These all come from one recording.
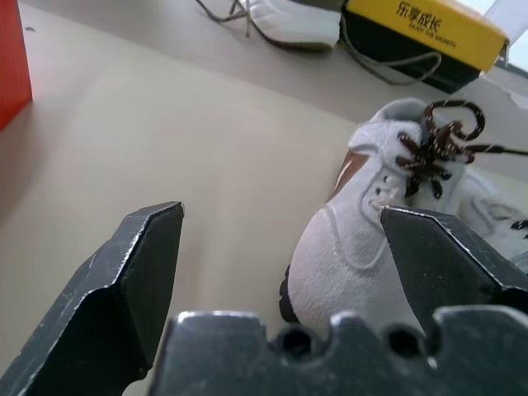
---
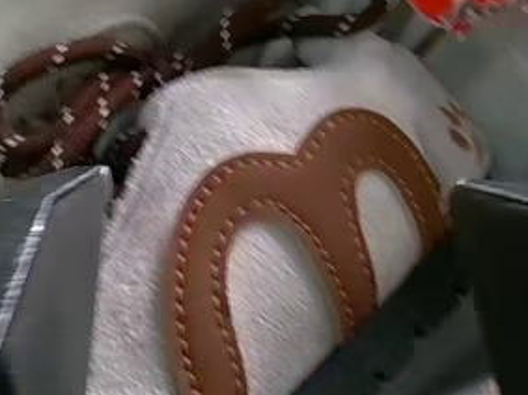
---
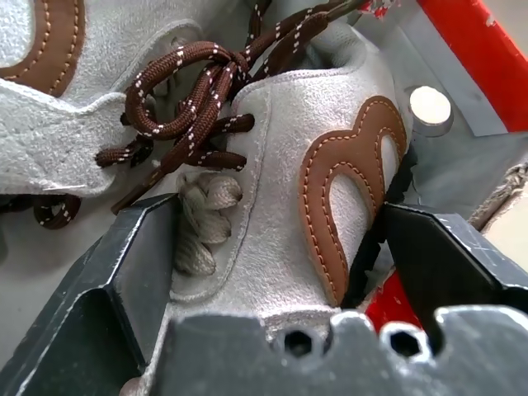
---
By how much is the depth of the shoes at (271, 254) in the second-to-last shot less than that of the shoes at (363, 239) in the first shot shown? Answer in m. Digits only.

0.030

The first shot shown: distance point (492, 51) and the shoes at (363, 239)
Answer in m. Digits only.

0.374

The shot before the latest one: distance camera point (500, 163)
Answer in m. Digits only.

0.150

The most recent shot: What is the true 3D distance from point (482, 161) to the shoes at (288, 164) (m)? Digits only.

0.064

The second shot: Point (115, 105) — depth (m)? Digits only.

0.128

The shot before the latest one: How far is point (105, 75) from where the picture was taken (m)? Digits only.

0.131

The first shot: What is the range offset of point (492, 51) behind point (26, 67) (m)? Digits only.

0.200

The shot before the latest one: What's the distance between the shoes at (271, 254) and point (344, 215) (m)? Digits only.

0.016

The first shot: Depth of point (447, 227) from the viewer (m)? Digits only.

0.075

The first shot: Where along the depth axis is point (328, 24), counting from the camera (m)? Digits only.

0.323

